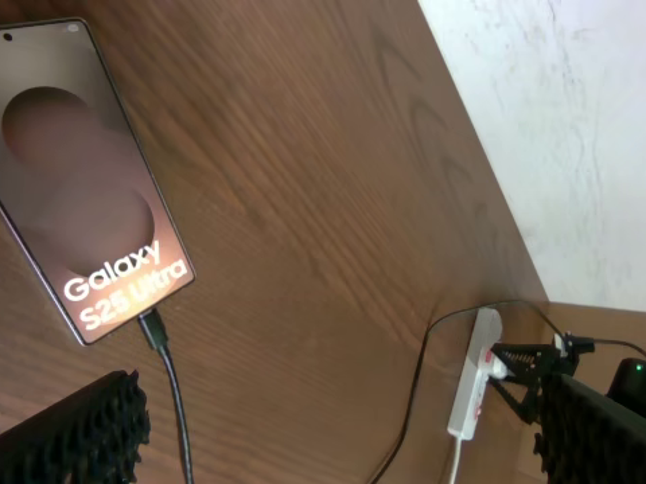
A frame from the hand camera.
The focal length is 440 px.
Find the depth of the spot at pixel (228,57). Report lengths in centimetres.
That's 31.6 centimetres.
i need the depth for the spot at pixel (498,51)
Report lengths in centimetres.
I'd estimate 52.6 centimetres.
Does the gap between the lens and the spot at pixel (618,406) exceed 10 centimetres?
no
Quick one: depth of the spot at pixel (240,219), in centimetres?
It's roughly 33.4 centimetres from the lens.
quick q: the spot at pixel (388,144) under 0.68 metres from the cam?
yes
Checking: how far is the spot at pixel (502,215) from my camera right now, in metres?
About 0.773 metres.
